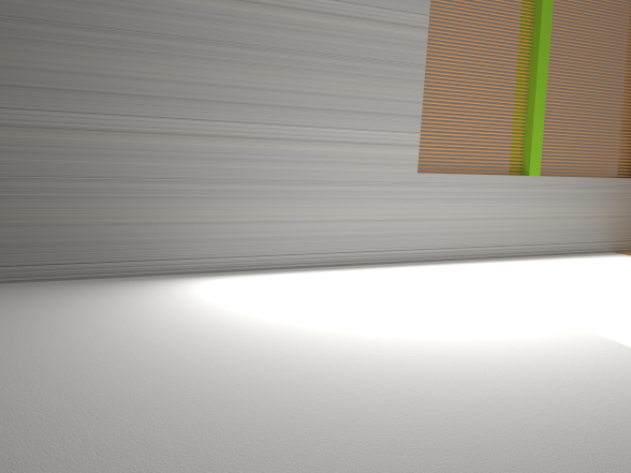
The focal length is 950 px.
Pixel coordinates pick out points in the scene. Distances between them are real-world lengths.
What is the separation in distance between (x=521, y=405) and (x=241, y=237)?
2.71 m

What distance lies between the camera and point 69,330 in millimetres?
4365

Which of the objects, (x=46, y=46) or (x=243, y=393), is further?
(x=46, y=46)

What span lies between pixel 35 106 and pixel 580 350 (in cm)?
313

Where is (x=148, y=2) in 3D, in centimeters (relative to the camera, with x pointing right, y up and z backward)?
(-99, 138, -547)

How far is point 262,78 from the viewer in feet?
19.9

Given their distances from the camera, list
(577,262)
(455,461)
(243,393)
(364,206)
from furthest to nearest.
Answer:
(577,262) > (364,206) > (243,393) > (455,461)

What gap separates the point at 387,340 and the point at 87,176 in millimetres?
1987

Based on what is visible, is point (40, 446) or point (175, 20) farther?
point (175, 20)

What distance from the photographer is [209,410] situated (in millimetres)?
3470

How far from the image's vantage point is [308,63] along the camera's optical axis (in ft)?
20.6

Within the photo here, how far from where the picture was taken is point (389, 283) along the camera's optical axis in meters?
6.22

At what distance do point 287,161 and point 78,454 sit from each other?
11.7 feet

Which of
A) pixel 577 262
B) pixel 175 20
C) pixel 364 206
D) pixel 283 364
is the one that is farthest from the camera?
pixel 577 262

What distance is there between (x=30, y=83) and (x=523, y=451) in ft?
10.7

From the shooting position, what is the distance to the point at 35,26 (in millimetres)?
5069

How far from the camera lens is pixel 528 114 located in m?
7.81

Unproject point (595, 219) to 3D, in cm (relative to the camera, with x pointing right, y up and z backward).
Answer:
(244, 16, -846)

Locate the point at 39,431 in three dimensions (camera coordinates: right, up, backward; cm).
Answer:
(-89, -62, -311)

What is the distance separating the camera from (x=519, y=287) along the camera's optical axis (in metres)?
6.48

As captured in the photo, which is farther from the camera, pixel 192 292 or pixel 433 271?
pixel 433 271

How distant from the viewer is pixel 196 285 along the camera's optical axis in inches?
221

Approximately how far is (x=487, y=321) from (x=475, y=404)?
62.0 inches
